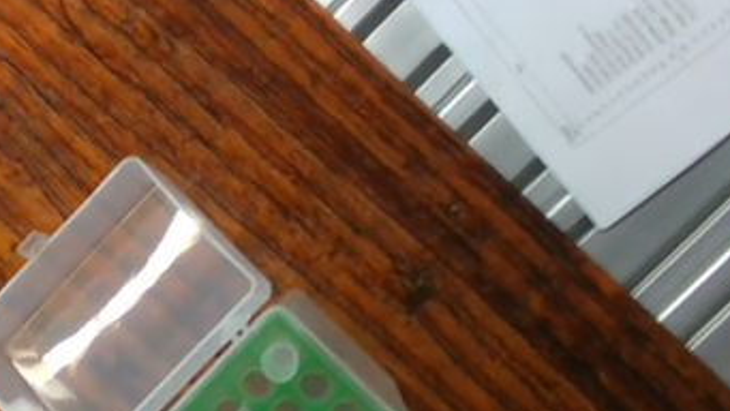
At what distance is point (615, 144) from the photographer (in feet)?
1.758

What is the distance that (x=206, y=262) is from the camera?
0.487 meters

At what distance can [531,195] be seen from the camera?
53.8 centimetres

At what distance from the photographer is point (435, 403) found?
21.20 inches

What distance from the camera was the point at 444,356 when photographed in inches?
21.18

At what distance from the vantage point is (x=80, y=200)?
21.01 inches

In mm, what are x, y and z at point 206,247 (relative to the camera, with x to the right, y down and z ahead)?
(-81, 21, 487)

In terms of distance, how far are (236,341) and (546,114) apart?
0.227 metres

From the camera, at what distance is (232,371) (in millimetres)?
400

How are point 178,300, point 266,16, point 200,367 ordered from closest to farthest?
1. point 200,367
2. point 178,300
3. point 266,16

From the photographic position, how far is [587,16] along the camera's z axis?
1.752 feet

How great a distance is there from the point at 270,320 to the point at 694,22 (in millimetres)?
288

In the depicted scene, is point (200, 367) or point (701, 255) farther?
point (701, 255)

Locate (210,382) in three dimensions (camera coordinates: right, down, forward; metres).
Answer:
(-0.064, 0.074, 0.400)

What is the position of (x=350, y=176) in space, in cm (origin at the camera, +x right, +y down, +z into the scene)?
(-0.8, -1.6, 53.5)

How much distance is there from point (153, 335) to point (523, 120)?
22.8 cm

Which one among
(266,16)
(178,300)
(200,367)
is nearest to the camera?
(200,367)

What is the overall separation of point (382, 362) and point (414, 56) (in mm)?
169

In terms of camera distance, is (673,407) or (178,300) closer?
(178,300)

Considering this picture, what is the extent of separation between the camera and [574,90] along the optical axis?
535 millimetres

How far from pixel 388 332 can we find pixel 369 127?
0.114 metres

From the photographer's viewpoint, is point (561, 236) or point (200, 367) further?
point (561, 236)

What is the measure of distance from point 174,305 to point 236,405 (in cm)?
10.2
